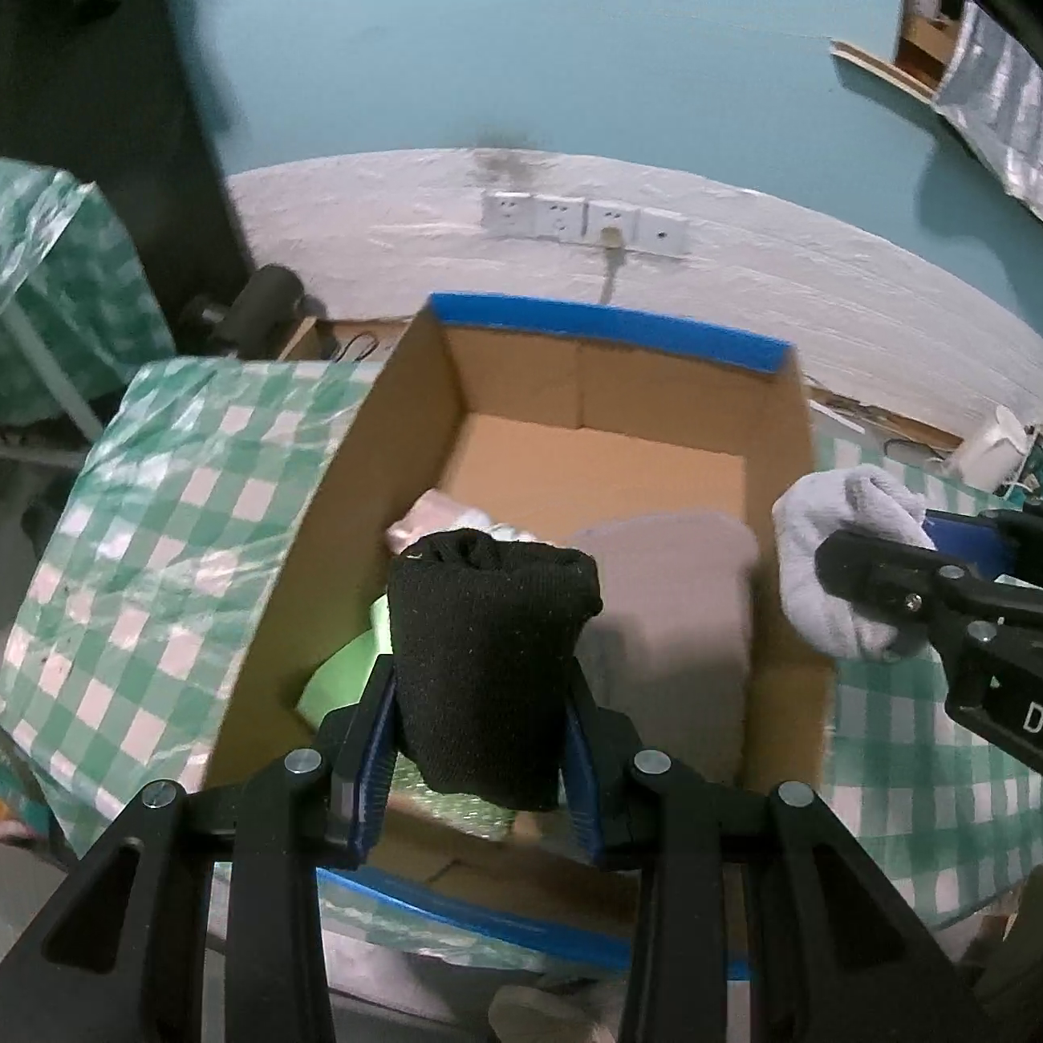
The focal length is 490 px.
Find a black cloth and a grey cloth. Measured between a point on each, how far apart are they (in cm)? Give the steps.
Black cloth: pixel (487, 617), depth ≈ 10.0 cm
Grey cloth: pixel (666, 650), depth ≈ 23.4 cm
Offset in the image plane ≈ 10.4 cm
Depth offset = 23.4 − 10.0 = 13.4 cm
Total distance = √(offset in the image plane² + depth offset²) = √(10.4² + 13.4²) = 17.0 cm
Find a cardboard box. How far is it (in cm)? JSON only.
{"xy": [558, 418], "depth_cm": 34.4}
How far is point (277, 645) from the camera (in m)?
0.20
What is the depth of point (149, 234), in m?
0.56
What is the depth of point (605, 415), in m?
0.33
